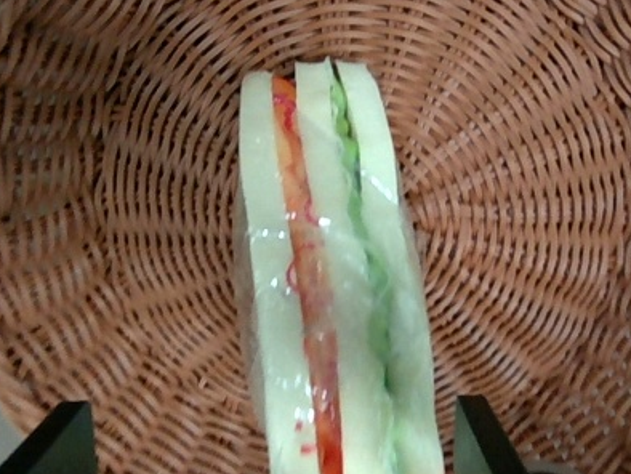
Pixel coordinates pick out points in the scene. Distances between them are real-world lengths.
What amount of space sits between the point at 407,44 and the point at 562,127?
6.8 centimetres

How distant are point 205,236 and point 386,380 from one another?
120mm

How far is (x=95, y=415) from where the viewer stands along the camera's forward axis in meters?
0.26

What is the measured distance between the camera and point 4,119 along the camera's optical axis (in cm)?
22.3

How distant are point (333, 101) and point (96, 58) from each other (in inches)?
3.73

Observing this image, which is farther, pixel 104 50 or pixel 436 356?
pixel 436 356

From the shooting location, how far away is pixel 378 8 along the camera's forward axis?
231 mm

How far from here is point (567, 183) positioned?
24.0 centimetres

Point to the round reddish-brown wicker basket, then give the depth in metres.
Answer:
(88, 133), 0.253 metres

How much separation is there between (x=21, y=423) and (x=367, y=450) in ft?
0.51

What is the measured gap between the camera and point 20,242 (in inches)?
9.52

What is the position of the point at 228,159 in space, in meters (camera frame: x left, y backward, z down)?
(0.034, -0.249, -0.031)

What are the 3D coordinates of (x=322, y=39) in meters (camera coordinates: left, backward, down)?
(-0.003, -0.234, -0.075)

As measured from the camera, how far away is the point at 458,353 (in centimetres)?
26.5

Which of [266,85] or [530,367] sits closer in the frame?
[266,85]

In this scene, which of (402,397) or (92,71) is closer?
(402,397)

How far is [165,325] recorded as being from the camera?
0.900ft

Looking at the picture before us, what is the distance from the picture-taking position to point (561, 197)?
24.0cm

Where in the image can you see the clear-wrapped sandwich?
[333,311]
